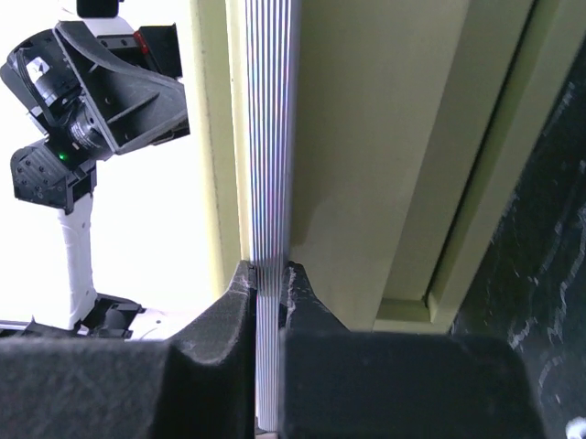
<question>From the camera, how far is the spot at pixel [445, 160]?</question>
<answer>Roughly 0.202 m.</answer>
<question>Between the spot at pixel [445, 160] and the spot at pixel [95, 80], how far is it?</question>
<answer>Roughly 0.252 m.</answer>
<question>From the camera, how far is the spot at pixel [143, 256]?</question>
<answer>Roughly 0.849 m.</answer>
